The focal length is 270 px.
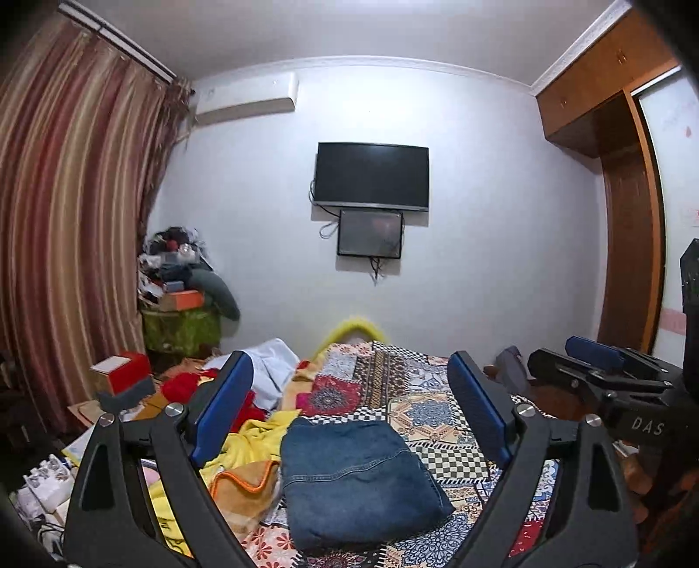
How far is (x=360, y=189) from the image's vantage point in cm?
163.9

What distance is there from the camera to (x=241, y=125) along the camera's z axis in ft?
5.615

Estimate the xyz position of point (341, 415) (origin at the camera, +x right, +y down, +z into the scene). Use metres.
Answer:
(-0.024, 0.350, 0.641)

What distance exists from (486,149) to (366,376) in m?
1.746

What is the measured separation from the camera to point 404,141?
1645 mm

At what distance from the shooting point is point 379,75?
62.88 inches

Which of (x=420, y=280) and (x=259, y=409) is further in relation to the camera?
(x=420, y=280)

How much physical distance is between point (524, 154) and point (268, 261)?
2.093 metres

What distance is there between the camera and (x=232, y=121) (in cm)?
171.2

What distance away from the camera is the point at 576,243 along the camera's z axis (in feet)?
5.278

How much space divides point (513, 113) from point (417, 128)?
0.885 meters

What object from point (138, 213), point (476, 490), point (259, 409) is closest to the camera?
point (476, 490)

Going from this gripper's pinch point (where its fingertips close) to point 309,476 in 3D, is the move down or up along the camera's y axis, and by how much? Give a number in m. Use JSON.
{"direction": "down", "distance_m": 0.305}

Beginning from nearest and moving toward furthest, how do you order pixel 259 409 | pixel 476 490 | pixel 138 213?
pixel 476 490
pixel 259 409
pixel 138 213

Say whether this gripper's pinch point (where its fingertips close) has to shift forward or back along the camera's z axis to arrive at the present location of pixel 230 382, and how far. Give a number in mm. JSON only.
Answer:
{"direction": "back", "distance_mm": 42}

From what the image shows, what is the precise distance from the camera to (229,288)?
1835 mm

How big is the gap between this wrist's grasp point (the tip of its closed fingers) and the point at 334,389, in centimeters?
75.7

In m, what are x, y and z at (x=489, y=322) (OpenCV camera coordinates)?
(0.996, 0.291, 1.727)

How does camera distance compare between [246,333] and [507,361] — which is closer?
[507,361]

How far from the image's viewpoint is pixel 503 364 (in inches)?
63.29

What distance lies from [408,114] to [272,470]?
6.742 feet

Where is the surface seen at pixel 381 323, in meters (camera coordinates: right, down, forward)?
(0.210, 0.283, 1.790)

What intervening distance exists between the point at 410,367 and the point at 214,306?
1413 millimetres

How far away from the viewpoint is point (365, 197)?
1642mm

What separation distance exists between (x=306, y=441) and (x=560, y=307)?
2155mm

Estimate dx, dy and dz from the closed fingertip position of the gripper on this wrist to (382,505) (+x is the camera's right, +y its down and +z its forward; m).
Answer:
(0.048, 0.303, 0.168)

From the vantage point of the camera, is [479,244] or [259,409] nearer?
[259,409]
